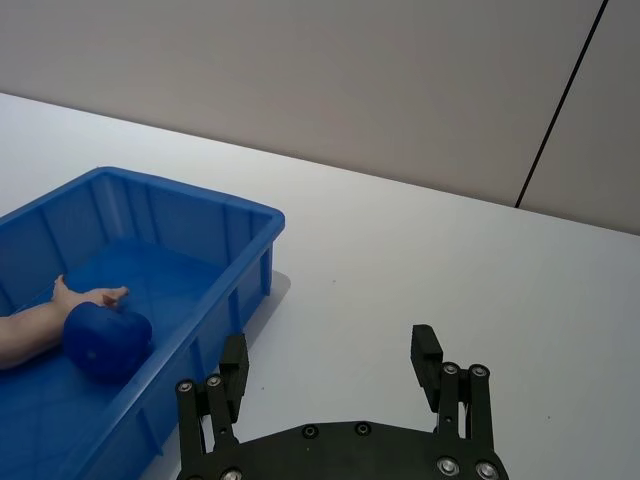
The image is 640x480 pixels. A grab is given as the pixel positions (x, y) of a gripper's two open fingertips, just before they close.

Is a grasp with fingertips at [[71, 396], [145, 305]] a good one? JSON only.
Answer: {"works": true}

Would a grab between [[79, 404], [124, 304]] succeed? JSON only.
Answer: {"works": true}

